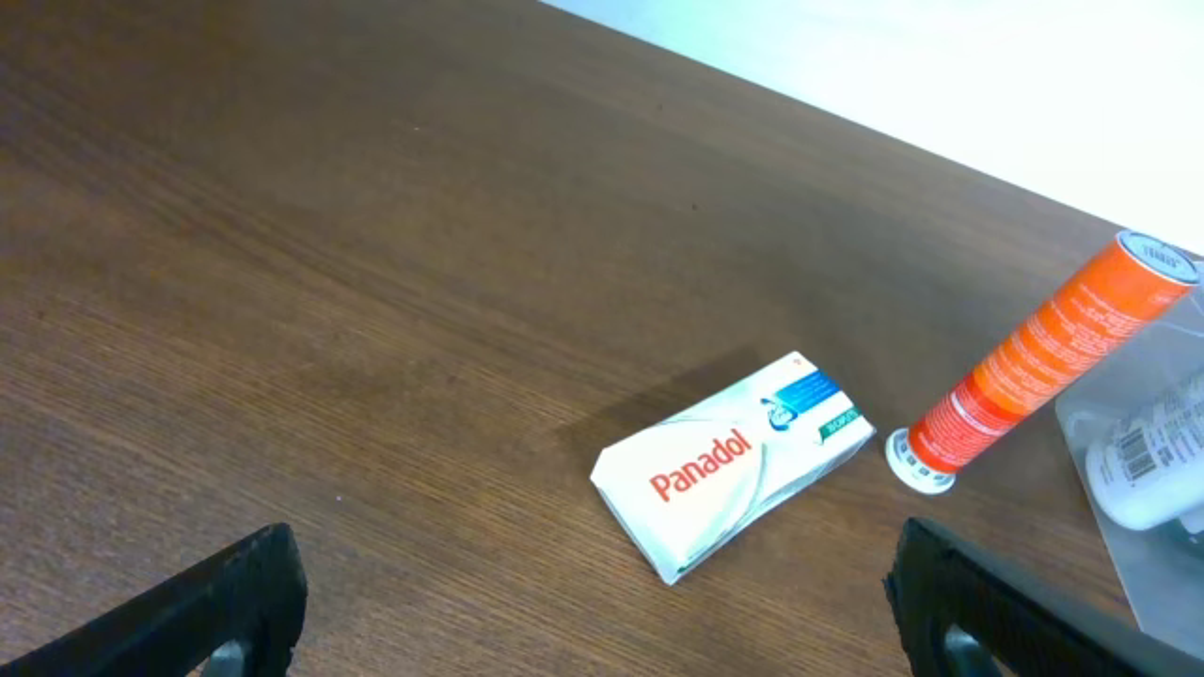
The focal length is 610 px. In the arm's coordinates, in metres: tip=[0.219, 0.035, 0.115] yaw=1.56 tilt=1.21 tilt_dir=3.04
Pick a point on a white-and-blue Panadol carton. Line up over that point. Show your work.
White-and-blue Panadol carton: pixel (700, 472)
Spot straight below the gripper: below the image
Offset right in the image ≈ 0.063 m
Offset up in the image ≈ 0.080 m
Image right, in the arm's axes = (cos(yaw), sin(yaw)) = (cos(1.56), sin(1.56)) = (0.011, 1.000)
Image up, in the arm's axes = (-sin(yaw), cos(yaw)) = (-1.000, 0.011)
Move = offset right * image right + offset up * image up = 0.063 * (0.011, 1.000) + 0.080 * (-1.000, 0.011) = (-0.079, 0.064) m
Target = tip + move = (0.219, 0.035) + (-0.079, 0.064) = (0.140, 0.099) m
Length of the move = sqrt((-0.079)^2 + 0.064^2) = 0.102 m
Lined up to begin with (within 0.02 m)? 0.102 >= 0.02, so no
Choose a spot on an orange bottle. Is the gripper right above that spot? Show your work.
Orange bottle: pixel (1139, 275)
Spot straight below the gripper: below the image
Offset right in the image ≈ 0.179 m
Offset up in the image ≈ 0.110 m
Image right, in the arm's axes = (cos(yaw), sin(yaw)) = (cos(1.56), sin(1.56)) = (0.011, 1.000)
Image up, in the arm's axes = (-sin(yaw), cos(yaw)) = (-1.000, 0.011)
Move = offset right * image right + offset up * image up = 0.179 * (0.011, 1.000) + 0.110 * (-1.000, 0.011) = (-0.108, 0.180) m
Target = tip + move = (0.219, 0.035) + (-0.108, 0.180) = (0.111, 0.215) m
Length of the move = sqrt((-0.108)^2 + 0.180^2) = 0.210 m
Lined up (within 0.02 m)? 0.210 >= 0.02, so no
